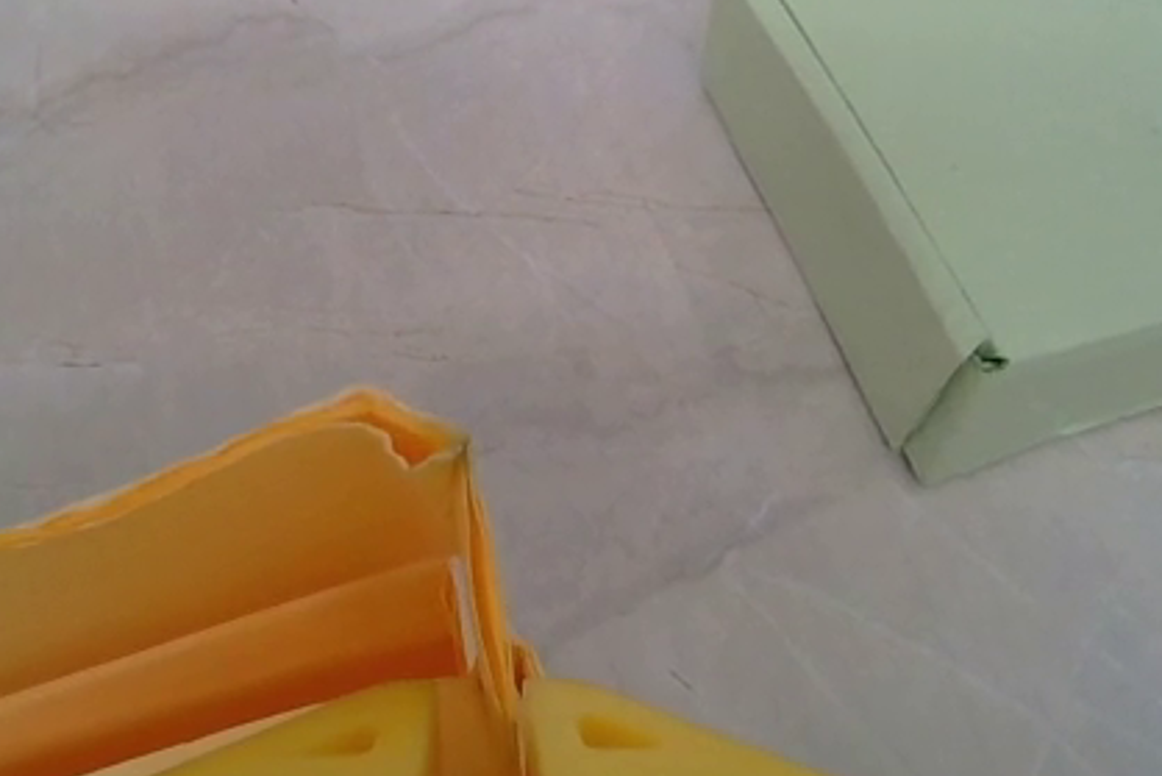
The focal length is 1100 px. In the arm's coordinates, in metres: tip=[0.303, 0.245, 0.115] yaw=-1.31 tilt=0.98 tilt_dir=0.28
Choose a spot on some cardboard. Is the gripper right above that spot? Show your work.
Cardboard: pixel (1043, 120)
Where the gripper would land: (477, 738)
Offset right in the picture ≈ 0.103 m
Offset up in the picture ≈ 0.115 m
Picture right, in the arm's axes = (cos(yaw), sin(yaw)) = (cos(-1.31), sin(-1.31)) = (0.258, -0.966)
Picture up, in the arm's axes = (-sin(yaw), cos(yaw)) = (0.966, 0.258)
Move = offset right * picture right + offset up * picture up = 0.103 * (0.258, -0.966) + 0.115 * (0.966, 0.258) = (0.138, -0.070) m
Target = tip + move = (0.303, 0.245) + (0.138, -0.070) = (0.441, 0.175) m
Distance to move = sqrt(0.138^2 + (-0.070)^2) = 0.155 m
Lined up (within 0.02 m)? 0.155 >= 0.02, so no
